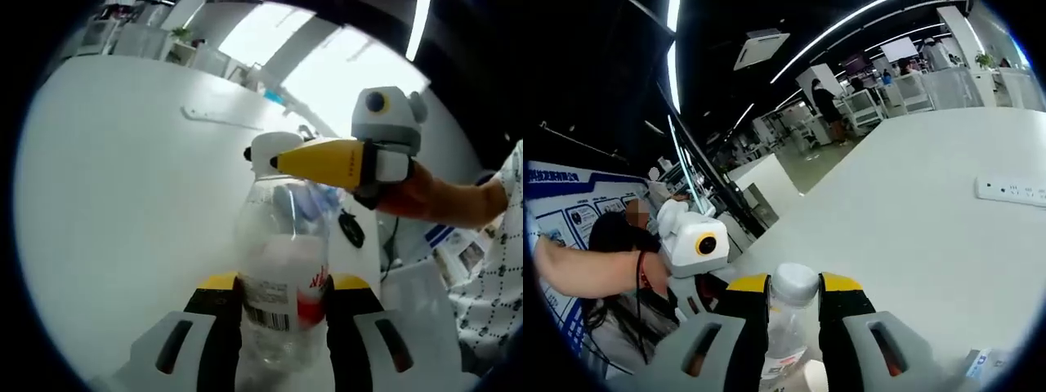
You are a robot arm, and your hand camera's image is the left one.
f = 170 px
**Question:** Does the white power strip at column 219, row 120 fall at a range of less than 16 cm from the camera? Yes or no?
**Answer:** no

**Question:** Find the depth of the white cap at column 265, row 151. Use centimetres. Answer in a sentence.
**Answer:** I'd say 9.3 cm.

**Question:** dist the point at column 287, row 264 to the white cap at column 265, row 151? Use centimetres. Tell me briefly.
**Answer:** Roughly 6.0 cm.

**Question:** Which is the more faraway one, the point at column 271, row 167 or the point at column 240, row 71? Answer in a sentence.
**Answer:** The point at column 240, row 71 is the more distant one.

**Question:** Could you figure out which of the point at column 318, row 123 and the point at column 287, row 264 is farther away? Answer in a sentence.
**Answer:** The point at column 318, row 123 is the farther one.

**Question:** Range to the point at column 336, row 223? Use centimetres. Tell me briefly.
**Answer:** Approximately 41.9 cm.

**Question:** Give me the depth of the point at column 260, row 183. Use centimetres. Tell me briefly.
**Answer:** 9.5 cm from the camera.

